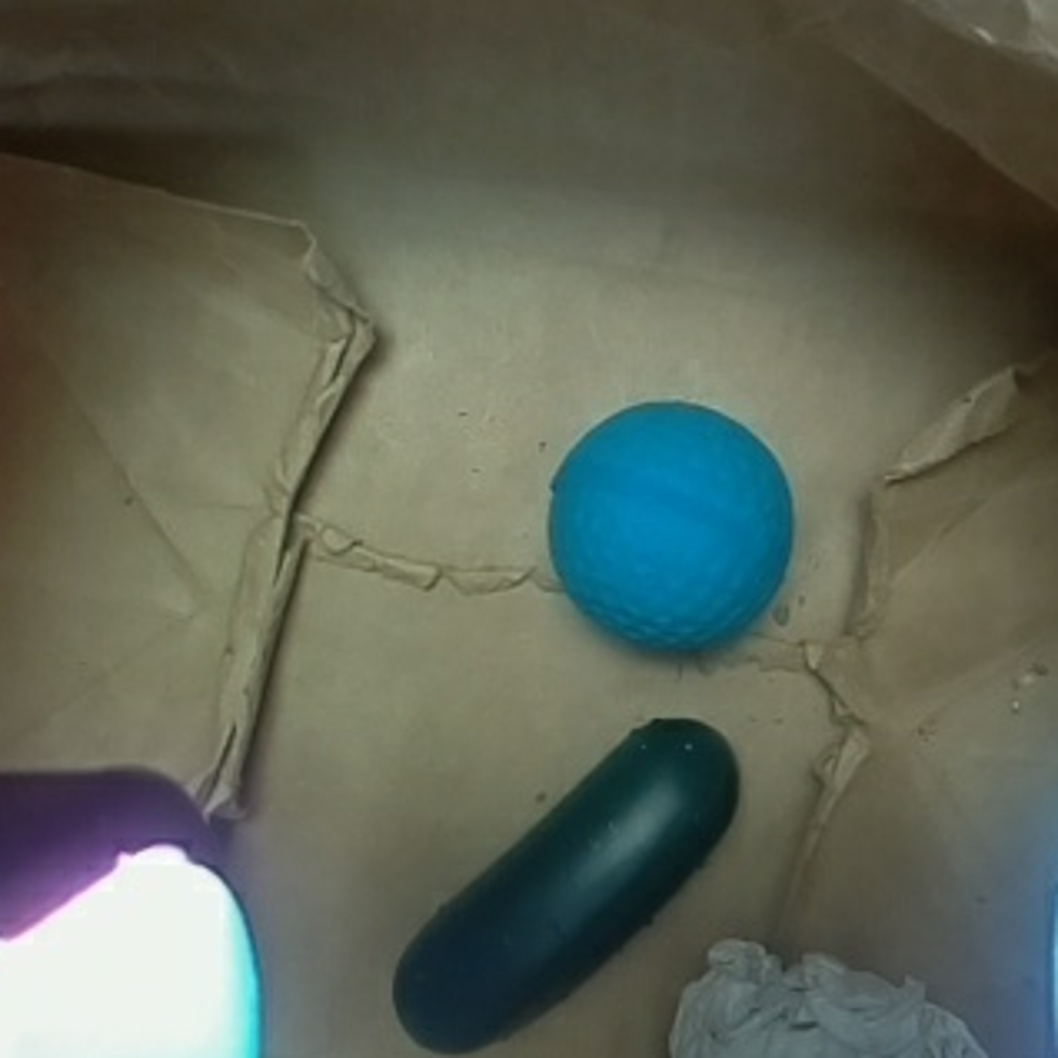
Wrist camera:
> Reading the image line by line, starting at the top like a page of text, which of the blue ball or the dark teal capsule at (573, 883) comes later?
The dark teal capsule
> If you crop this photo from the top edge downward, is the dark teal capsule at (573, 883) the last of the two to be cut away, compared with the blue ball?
Yes
